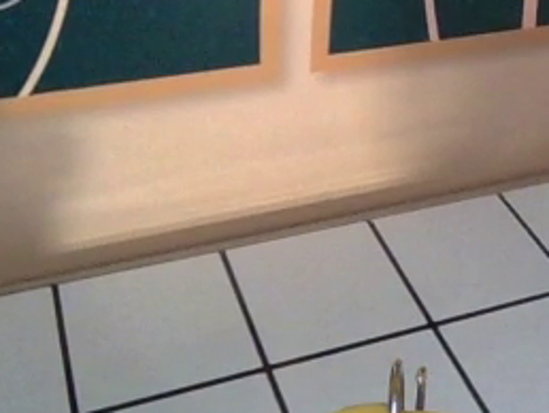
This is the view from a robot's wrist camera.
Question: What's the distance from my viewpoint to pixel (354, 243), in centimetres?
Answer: 54.5 centimetres

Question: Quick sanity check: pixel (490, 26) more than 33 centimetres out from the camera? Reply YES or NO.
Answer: YES

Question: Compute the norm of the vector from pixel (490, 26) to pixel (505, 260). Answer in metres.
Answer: 0.153 metres

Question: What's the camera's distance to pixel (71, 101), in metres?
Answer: 0.478 metres

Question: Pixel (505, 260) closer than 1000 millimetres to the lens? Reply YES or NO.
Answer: YES

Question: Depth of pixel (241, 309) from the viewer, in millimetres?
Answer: 501 millimetres

